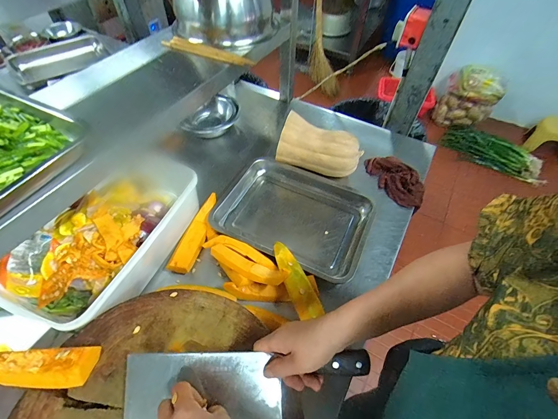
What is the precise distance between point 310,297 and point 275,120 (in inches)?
26.58

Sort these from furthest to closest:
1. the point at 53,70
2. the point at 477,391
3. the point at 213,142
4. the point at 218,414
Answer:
the point at 53,70 → the point at 213,142 → the point at 218,414 → the point at 477,391

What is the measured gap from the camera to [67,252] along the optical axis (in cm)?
54.4

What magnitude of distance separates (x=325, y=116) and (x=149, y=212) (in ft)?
2.33

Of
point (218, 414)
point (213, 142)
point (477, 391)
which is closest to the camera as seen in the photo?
point (477, 391)

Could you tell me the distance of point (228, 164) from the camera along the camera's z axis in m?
0.96

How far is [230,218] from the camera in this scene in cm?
70.6

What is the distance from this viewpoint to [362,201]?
737 mm

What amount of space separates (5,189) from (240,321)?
386 millimetres

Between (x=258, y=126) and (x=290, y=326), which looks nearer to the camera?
(x=290, y=326)

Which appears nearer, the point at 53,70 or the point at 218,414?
the point at 218,414

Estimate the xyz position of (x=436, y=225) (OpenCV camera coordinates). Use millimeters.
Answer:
(1029, 101, 1848)

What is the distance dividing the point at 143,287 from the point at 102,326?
13.0 cm

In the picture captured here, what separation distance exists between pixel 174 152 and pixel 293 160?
1.351 feet

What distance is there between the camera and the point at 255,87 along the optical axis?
1.11 m

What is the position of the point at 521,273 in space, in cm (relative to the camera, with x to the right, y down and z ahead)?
(20.7, 5.4, 24.1)

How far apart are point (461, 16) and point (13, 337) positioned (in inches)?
52.93

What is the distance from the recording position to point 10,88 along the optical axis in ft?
3.55

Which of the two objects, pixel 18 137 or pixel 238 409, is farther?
pixel 18 137

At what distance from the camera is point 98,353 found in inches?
16.29

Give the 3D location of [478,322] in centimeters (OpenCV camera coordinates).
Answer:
(17.3, 9.8, 24.4)

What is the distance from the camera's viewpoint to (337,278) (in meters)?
0.58

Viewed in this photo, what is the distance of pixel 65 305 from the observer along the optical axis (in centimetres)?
56.3
